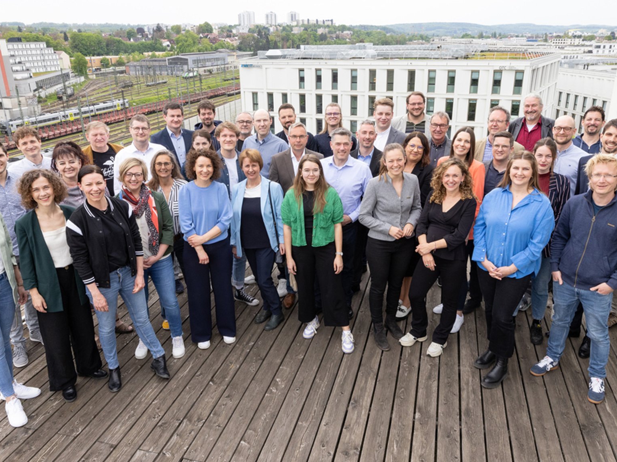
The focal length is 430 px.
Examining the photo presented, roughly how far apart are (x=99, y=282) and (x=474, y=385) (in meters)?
3.03

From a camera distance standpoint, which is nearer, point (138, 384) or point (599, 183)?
point (599, 183)

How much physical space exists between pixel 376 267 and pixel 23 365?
3226 millimetres

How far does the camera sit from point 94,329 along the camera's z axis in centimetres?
373

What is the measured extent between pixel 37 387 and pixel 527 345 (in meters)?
4.28

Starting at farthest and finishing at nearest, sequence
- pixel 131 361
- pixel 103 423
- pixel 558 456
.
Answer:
pixel 131 361 > pixel 103 423 > pixel 558 456

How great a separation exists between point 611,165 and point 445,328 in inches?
70.5

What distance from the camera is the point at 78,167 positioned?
3.86 metres

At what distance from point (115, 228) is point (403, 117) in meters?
3.72

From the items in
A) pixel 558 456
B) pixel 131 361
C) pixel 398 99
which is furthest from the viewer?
pixel 398 99

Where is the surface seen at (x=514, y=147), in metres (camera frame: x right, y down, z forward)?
(2.00, -0.81, 4.05)

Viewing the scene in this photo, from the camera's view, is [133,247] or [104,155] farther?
[104,155]

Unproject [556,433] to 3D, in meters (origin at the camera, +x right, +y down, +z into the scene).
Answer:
(1.74, 1.42, 2.90)

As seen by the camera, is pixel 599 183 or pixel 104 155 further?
pixel 104 155

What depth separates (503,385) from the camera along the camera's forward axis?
3390 millimetres

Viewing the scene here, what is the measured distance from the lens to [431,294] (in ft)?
15.9

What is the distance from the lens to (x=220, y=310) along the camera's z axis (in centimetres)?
405

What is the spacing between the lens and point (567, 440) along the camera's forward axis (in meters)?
2.83

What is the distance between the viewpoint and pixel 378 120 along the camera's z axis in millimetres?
4832

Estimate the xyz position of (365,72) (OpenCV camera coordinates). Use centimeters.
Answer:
(466, -1292, 3440)

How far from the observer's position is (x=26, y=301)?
358 cm

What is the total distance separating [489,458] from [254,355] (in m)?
2.08

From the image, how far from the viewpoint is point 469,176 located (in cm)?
324
